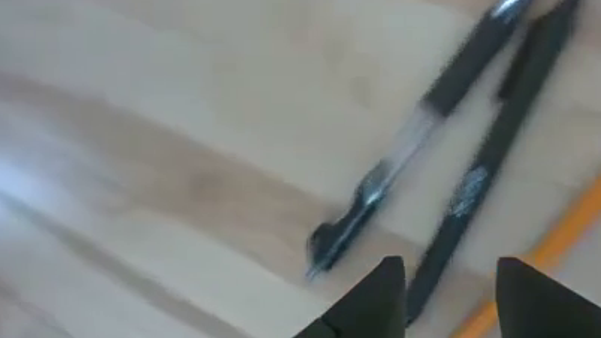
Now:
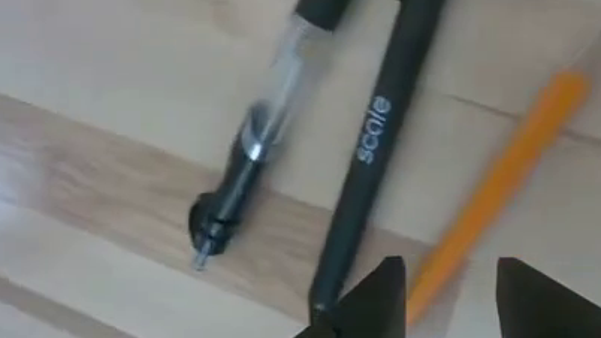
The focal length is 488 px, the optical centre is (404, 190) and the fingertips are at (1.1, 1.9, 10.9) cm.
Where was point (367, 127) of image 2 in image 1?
[464, 188]
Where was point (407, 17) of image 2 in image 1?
[505, 114]
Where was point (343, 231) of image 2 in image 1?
[432, 264]
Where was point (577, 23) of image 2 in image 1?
out of view
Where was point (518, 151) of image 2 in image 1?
[574, 220]
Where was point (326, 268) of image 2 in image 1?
[414, 292]
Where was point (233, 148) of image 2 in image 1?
[357, 192]
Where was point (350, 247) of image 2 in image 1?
[435, 278]
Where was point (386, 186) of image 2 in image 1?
[471, 233]
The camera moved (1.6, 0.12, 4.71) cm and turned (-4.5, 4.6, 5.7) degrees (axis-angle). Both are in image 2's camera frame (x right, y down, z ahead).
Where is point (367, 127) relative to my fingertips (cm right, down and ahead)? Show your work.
Same point in image 1: (464, 188)
Lens distortion: small
Without the rotation = (464, 188) rotated by (4.5, -4.6, -5.7) degrees = (422, 146)
Shift in x = 422 - 367 = 55 px
Pixels from centre = 422 - 404 = 18 px
Depth = (focal length * move right - pixels from centre * move ahead) / shift = (488 * 1.6 - 18 * 4.71) / 55 = (780.8 - 84.78) / 55 = 696.02 / 55 = 12.7 cm
Right of the camera = (x - centre x) * depth / focal length = (367 - 404) * 12.7 / 488 = -1.0 cm
Down from the camera = (y - centre y) * depth / focal length = (127 - 190) * 12.7 / 488 = -1.6 cm
Offset = (right, down, depth) - fingertips = (-1.0, -1.6, 12.7) - (1.1, 1.9, 10.9) = (-2.1, -3.5, 1.8) cm
If I closed now, would that point be between the fingertips? no
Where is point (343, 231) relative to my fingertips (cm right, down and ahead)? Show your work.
Same point in image 1: (432, 264)
Lens distortion: small
Without the rotation = (432, 264) rotated by (4.5, -4.6, -5.7) degrees = (398, 224)
Shift in x = 398 - 343 = 55 px
Pixels from centre = 398 - 404 = -6 px
Depth = (focal length * move right - pixels from centre * move ahead) / shift = (488 * 1.6 - (-6) * 4.71) / 55 = (780.8 - (-28.26)) / 55 = 809.06 / 55 = 14.7 cm
Right of the camera = (x - centre x) * depth / focal length = (343 - 404) * 14.7 / 488 = -1.8 cm
Down from the camera = (y - centre y) * depth / focal length = (231 - 190) * 14.7 / 488 = 1.2 cm
Offset = (right, down, depth) - fingertips = (-1.8, 1.2, 14.7) - (1.1, 1.9, 10.9) = (-2.9, -0.7, 3.8) cm
If I closed now, would that point be between the fingertips? no
